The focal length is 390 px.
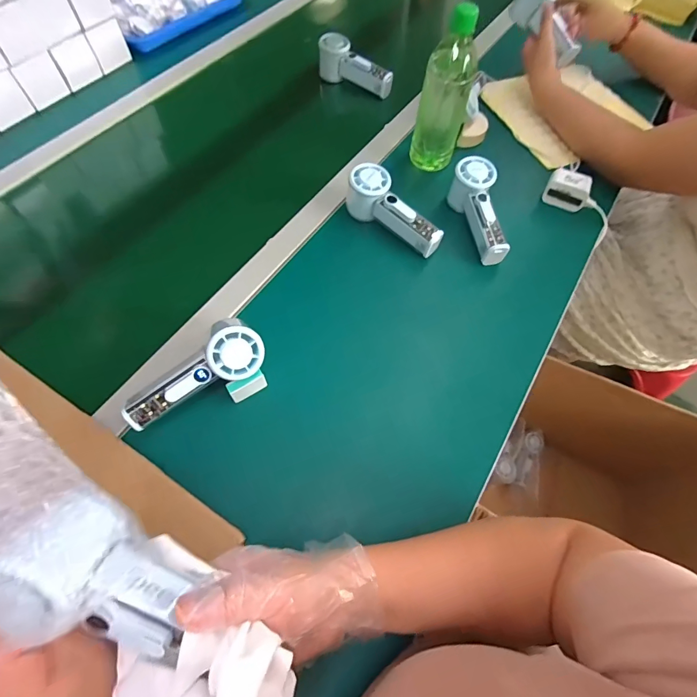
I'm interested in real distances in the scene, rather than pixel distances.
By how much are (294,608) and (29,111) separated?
2.860 ft

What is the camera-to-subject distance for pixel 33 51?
0.635 metres

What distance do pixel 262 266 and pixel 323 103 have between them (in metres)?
0.427

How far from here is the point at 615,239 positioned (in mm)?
726

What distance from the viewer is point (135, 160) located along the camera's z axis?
88.1 centimetres

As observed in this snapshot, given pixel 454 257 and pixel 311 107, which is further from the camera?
pixel 311 107

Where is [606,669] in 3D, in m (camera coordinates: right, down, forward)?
(0.139, 0.173, 0.212)

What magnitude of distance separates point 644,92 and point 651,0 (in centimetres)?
34.9

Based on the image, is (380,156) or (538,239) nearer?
(538,239)

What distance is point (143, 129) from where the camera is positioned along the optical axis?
33.92 inches

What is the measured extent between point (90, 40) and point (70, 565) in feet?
2.858

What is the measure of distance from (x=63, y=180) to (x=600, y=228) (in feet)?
3.206

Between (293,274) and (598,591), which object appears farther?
(293,274)

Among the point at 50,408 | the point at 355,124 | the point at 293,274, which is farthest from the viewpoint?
the point at 355,124

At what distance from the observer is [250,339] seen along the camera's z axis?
0.407 metres

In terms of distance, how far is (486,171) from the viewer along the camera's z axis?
0.542 meters

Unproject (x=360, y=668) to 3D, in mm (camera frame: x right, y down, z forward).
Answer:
(10, 273, 334)

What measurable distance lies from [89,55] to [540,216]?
82.4 cm

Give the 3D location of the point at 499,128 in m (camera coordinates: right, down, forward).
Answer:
(0.263, -0.381, 0.680)

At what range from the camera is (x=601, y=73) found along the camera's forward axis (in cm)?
77.3

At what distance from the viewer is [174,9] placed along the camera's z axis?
31.74 inches

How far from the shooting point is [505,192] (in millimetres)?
605

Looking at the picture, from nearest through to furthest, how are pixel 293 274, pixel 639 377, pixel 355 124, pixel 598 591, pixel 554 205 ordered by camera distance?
pixel 598 591 < pixel 293 274 < pixel 554 205 < pixel 355 124 < pixel 639 377
